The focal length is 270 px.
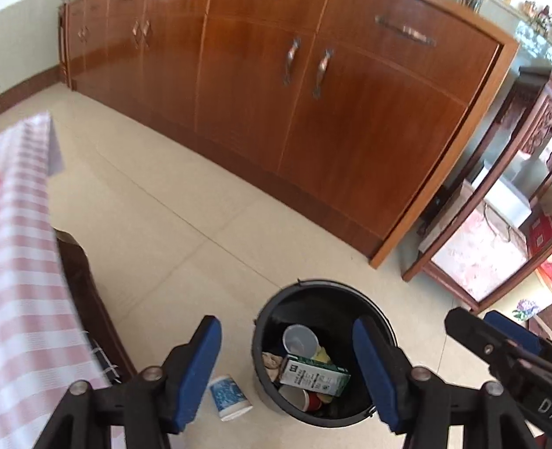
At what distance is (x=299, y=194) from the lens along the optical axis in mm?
843

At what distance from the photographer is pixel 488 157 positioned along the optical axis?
705 millimetres

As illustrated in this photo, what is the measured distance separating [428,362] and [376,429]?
0.261 meters

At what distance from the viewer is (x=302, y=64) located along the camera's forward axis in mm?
584

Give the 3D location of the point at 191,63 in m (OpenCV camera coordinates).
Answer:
(-0.284, -0.549, 0.760)

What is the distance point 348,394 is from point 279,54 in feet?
2.608

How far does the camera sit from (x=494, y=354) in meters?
0.089

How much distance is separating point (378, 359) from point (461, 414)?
0.123 feet

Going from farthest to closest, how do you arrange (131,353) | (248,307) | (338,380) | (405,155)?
1. (248,307)
2. (405,155)
3. (131,353)
4. (338,380)

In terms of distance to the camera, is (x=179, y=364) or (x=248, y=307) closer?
(x=179, y=364)

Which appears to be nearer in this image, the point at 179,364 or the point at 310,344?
the point at 179,364

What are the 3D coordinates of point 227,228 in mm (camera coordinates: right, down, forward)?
(-146, 10, 799)

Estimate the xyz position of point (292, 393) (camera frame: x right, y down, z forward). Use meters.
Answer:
(0.031, 0.330, 0.449)

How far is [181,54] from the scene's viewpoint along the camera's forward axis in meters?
0.758

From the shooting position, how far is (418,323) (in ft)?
2.262

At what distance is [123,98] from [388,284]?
4.725ft

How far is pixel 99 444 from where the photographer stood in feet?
0.148

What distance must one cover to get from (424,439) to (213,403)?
0.558m

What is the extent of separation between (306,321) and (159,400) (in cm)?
49.1

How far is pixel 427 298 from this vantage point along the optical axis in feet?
2.487

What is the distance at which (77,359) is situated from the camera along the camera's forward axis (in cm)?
13.0

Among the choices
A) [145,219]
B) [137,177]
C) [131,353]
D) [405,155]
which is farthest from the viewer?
[137,177]

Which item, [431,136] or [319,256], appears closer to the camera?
[431,136]
